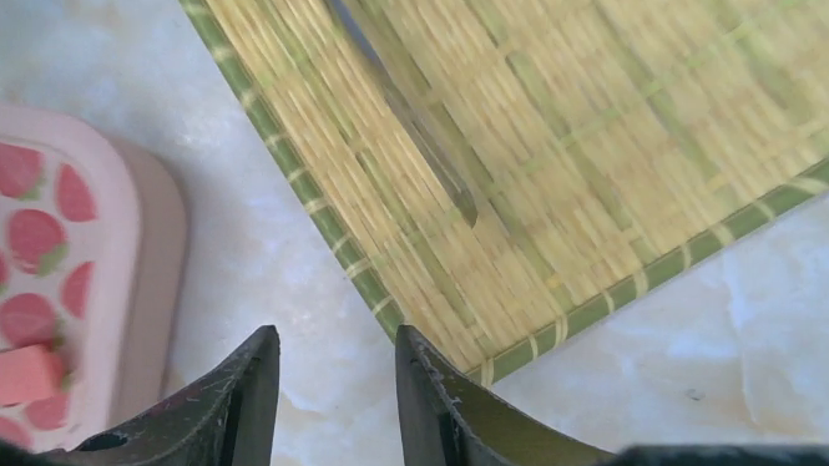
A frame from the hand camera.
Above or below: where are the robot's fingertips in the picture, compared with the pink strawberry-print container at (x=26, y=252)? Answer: below
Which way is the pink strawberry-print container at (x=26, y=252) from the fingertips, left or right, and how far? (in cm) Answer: 10.8 cm left
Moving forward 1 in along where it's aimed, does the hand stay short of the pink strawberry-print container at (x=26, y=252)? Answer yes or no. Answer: yes
